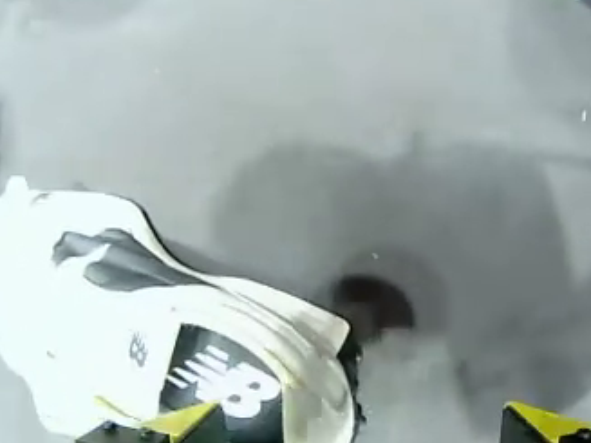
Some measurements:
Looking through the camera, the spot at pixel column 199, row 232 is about 23.7 centimetres away.
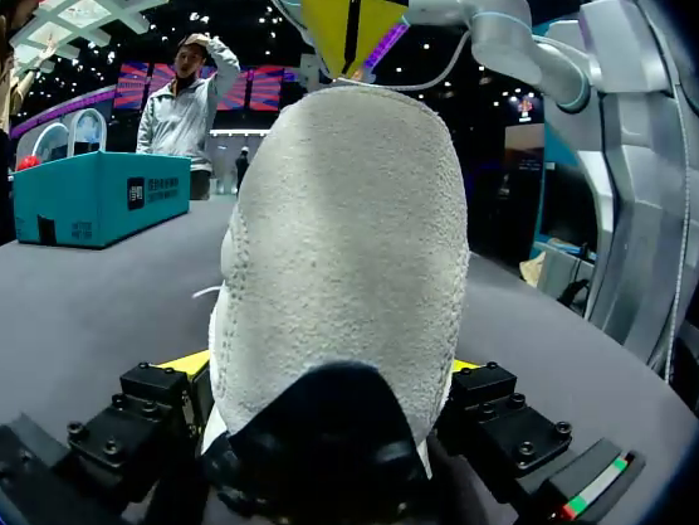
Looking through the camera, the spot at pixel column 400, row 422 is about 4.9 centimetres away.
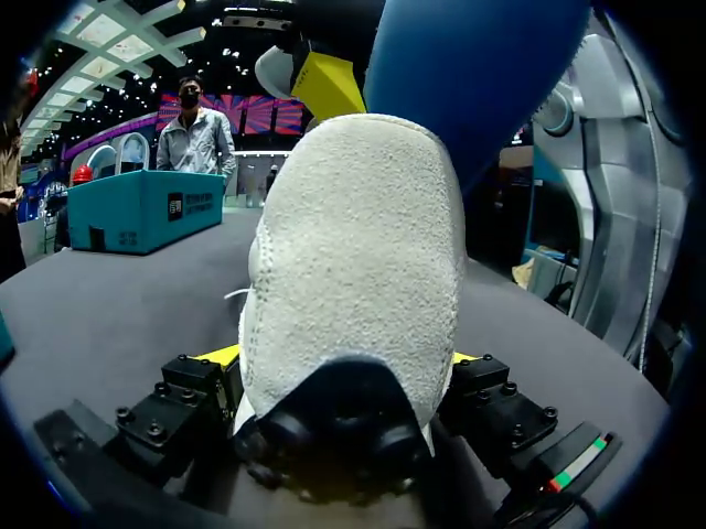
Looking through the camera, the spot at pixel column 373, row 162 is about 5.3 centimetres away.
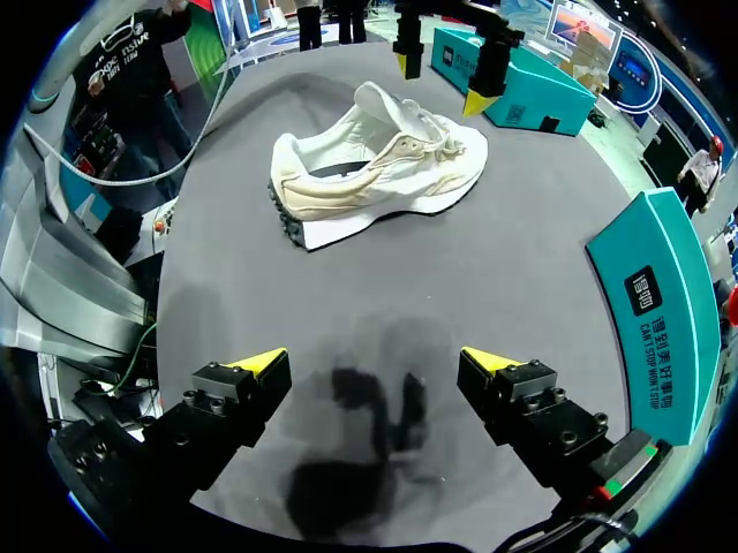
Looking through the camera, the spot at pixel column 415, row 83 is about 46.9 centimetres away.
